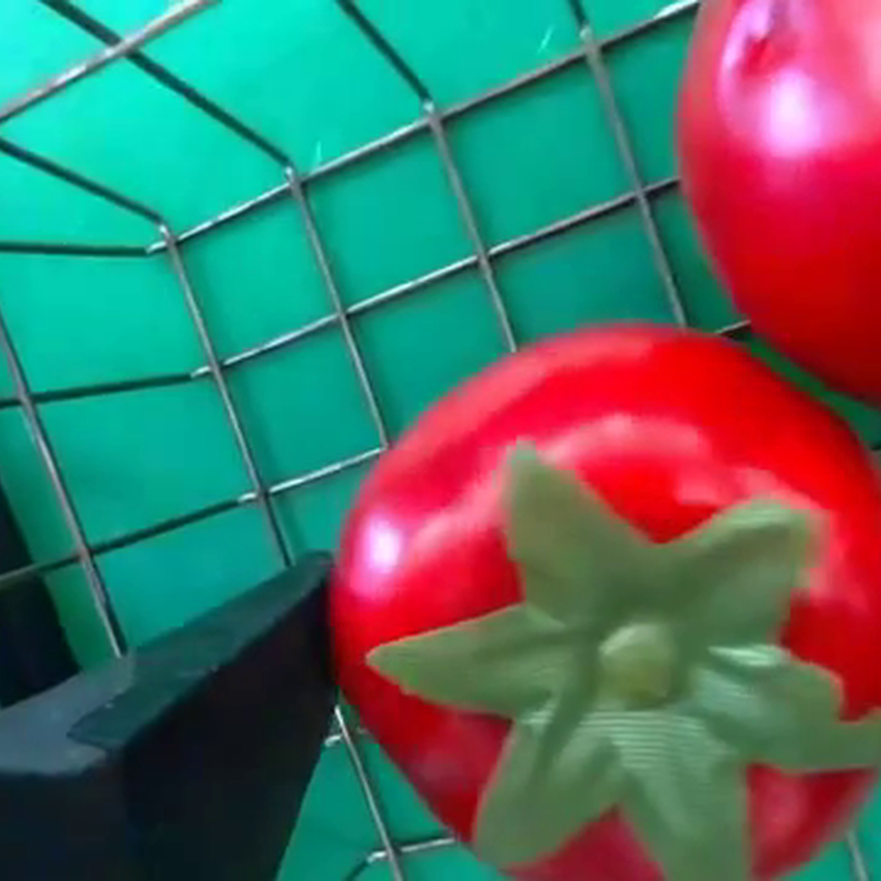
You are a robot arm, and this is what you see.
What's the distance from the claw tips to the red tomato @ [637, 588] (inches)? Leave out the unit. 1.2
